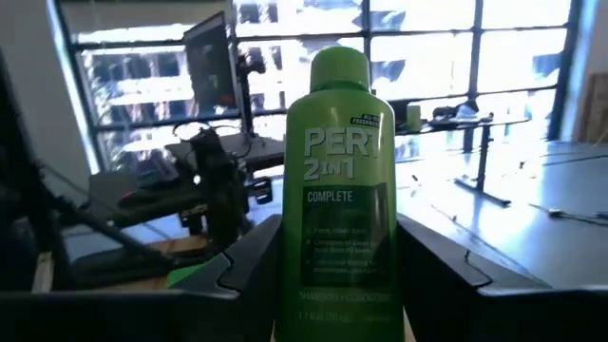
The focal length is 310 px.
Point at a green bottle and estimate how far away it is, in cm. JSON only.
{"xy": [340, 298], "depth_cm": 8.1}
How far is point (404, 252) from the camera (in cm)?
8.8
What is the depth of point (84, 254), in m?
0.702
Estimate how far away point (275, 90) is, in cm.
347.4
